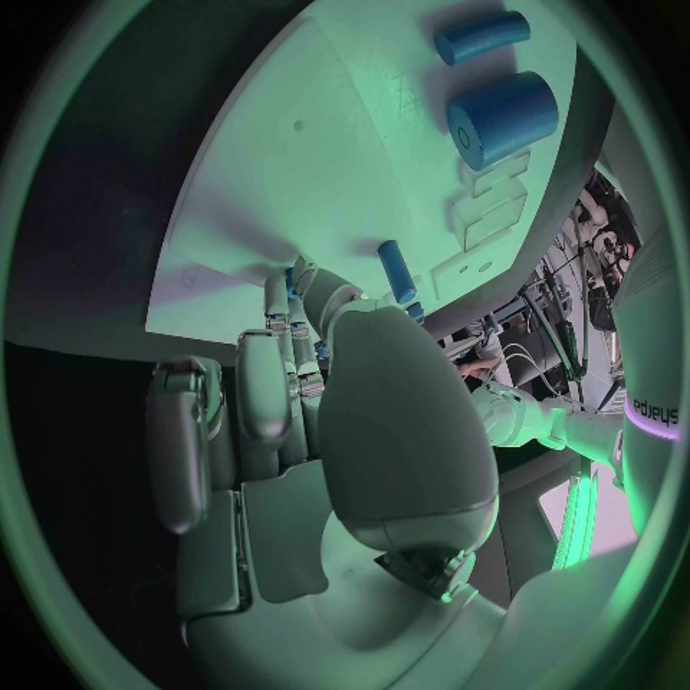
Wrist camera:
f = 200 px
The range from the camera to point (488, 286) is 332 millimeters.
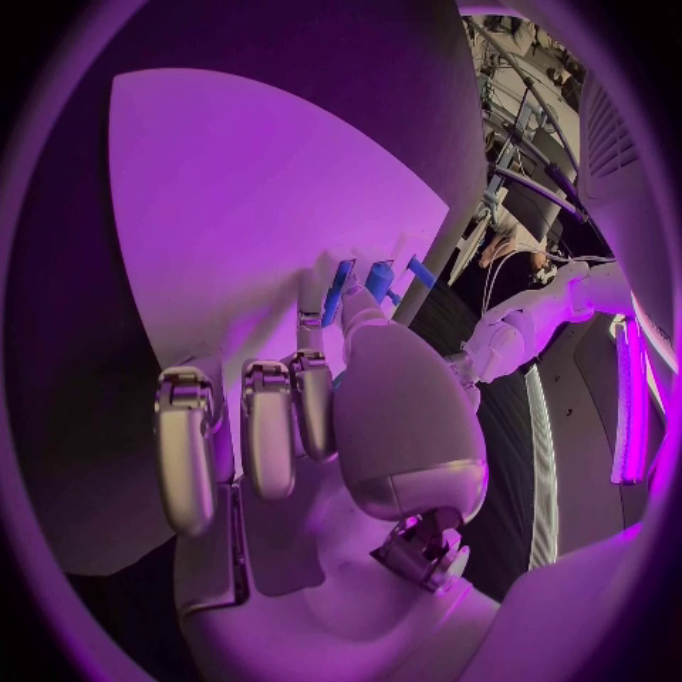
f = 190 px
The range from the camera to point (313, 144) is 73 millimeters.
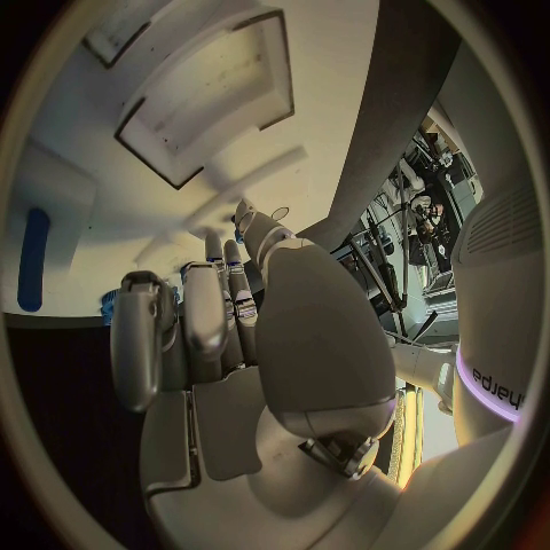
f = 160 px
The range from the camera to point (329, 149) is 114 millimeters.
